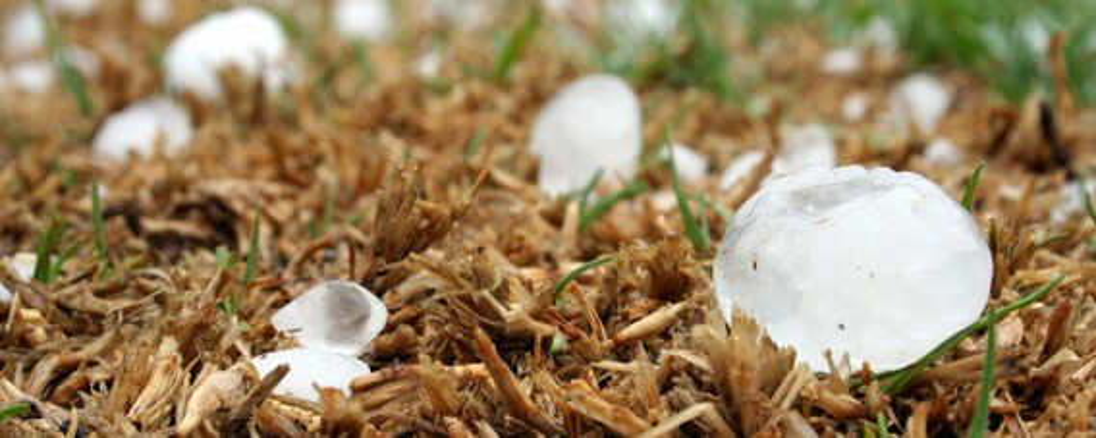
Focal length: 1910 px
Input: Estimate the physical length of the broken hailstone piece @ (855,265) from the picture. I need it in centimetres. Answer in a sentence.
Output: The length of the broken hailstone piece @ (855,265) is about 3.0 centimeters.
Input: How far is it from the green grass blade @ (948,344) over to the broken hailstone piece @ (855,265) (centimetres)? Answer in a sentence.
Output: The segment joining the green grass blade @ (948,344) and the broken hailstone piece @ (855,265) has a length of 1.3 centimeters.
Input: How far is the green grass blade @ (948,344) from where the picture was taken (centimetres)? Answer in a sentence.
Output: Seen from the camera, the green grass blade @ (948,344) lies at a depth of 20.4 centimeters.
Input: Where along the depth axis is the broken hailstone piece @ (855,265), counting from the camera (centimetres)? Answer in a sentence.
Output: The depth of the broken hailstone piece @ (855,265) is 20.5 centimeters.
